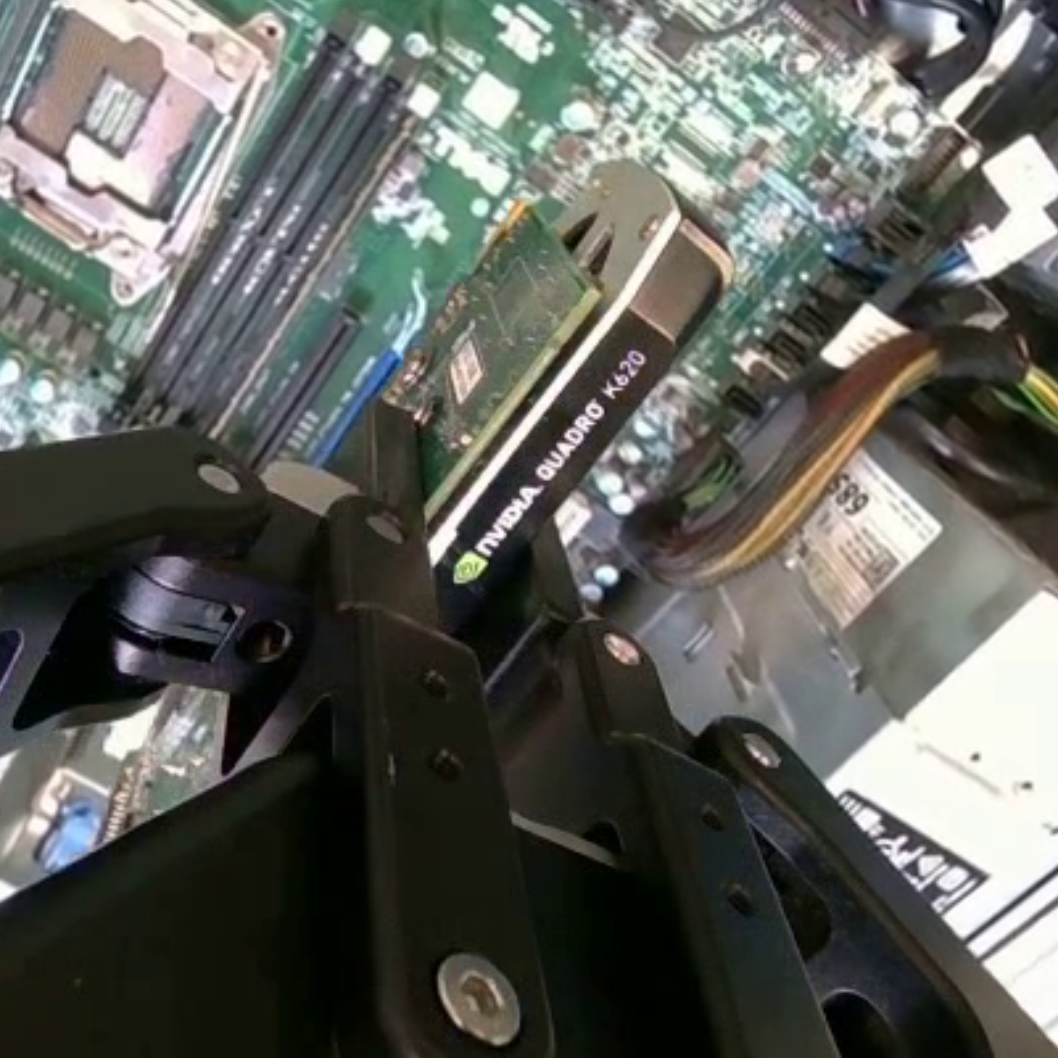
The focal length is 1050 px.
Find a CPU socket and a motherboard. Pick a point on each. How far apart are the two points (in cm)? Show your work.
CPU socket: pixel (125, 106), depth ≈ 31.9 cm
Motherboard: pixel (143, 164), depth ≈ 32.6 cm
Offset in the image plane ≈ 1.6 cm
Depth offset = 32.6 - 31.9 = 0.7 cm
Total distance = sqrt(offset in the image plane^2 + depth offset^2) = sqrt(1.6^2 + 0.7^2) = 1.7 cm
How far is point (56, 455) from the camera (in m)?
0.099
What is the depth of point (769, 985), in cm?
7.5
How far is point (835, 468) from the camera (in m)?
0.287
